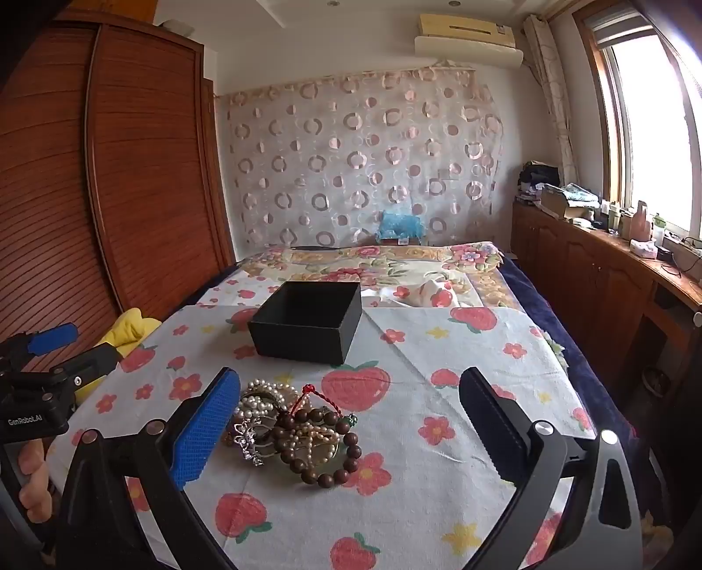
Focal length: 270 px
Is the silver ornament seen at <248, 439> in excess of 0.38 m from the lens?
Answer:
No.
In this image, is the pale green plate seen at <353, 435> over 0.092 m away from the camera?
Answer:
I can't see the pale green plate here.
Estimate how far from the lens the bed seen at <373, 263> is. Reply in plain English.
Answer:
Close to 1.34 m.
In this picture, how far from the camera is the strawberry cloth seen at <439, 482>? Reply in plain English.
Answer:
The depth is 0.18 m.
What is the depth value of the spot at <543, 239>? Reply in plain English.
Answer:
Its depth is about 1.45 m.
